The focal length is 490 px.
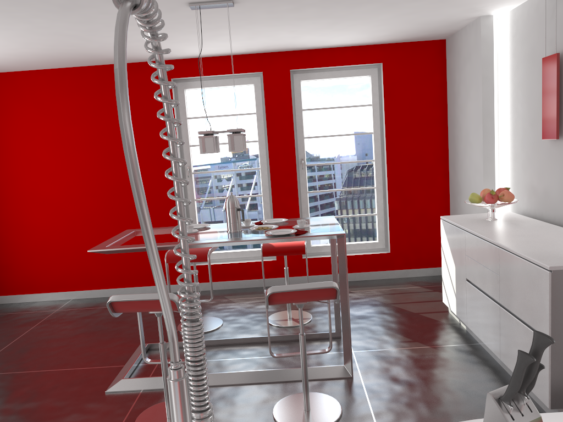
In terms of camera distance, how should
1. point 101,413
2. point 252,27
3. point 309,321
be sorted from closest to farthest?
point 101,413, point 252,27, point 309,321

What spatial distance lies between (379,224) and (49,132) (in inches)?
152

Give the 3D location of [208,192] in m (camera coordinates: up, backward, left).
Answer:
(0.22, -5.61, 0.84)

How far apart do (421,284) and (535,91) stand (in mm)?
2290

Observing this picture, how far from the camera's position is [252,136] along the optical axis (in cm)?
552

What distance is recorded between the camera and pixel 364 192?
5.59 meters

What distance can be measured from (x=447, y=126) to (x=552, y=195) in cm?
186

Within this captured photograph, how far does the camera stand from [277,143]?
17.7ft

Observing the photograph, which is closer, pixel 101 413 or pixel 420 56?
pixel 101 413

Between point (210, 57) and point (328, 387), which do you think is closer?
point (328, 387)

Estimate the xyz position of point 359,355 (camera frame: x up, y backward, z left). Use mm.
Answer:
(-1081, -3653, -583)

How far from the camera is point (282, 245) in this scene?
4262mm

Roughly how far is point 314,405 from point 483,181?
8.78 feet

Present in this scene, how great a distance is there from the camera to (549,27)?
141 inches

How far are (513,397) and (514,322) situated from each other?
87.8 inches

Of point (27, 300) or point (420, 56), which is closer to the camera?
point (420, 56)

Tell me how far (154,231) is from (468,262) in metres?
2.43

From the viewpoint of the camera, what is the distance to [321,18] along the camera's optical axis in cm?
400

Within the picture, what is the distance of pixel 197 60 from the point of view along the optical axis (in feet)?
17.4

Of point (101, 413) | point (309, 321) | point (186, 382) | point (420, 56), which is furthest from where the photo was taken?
point (420, 56)

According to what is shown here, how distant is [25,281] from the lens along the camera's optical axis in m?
5.65

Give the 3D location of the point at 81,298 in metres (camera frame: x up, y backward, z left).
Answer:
(-1.01, -5.65, 2.32)

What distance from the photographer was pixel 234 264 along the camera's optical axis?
559 cm
